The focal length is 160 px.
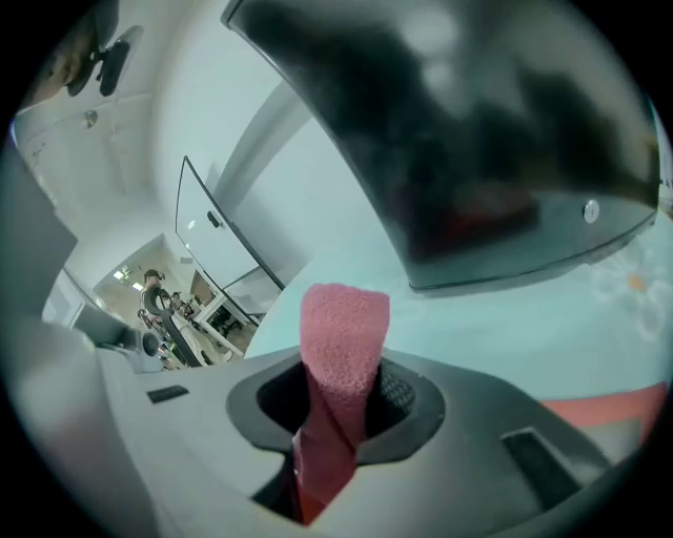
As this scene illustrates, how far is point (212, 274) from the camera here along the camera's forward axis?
140.9 centimetres

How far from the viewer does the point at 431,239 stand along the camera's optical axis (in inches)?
5.27

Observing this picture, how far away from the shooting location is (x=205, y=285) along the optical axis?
2541 mm

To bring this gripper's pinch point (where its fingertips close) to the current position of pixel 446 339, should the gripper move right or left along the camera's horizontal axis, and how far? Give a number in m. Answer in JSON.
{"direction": "right", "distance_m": 0.121}

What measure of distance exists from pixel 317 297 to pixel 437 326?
6.08 inches

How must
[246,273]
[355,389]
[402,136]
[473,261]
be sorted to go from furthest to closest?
[246,273] > [473,261] > [402,136] > [355,389]

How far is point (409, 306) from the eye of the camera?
203 mm

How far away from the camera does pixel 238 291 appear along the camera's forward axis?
2019 millimetres

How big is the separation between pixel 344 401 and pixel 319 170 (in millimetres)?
845

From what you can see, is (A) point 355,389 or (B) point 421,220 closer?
(A) point 355,389

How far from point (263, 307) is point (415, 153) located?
2.276 meters

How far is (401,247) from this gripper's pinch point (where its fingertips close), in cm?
11.4

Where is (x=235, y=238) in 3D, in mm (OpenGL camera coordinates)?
(-602, 167, -833)

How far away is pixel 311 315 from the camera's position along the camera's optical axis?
76mm

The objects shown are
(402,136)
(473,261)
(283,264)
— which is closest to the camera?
(402,136)

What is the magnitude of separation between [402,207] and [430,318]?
0.133 m

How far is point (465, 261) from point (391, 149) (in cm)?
12.1

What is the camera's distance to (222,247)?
0.968 metres

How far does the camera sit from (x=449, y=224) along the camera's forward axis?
0.386 feet

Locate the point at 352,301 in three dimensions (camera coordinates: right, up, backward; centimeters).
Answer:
(0.8, -1.7, -7.8)

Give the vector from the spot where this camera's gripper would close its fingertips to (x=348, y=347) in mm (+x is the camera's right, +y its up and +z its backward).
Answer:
(12, 15, 36)

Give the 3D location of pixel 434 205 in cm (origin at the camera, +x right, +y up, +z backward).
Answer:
(8.1, 5.1, -11.5)

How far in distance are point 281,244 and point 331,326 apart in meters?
1.161

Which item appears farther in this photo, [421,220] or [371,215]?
[371,215]

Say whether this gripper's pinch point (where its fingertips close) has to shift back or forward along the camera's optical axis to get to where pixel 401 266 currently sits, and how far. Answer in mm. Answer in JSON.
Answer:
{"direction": "forward", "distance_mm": 177}

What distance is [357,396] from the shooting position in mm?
68

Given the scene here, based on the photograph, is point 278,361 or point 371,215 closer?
point 278,361
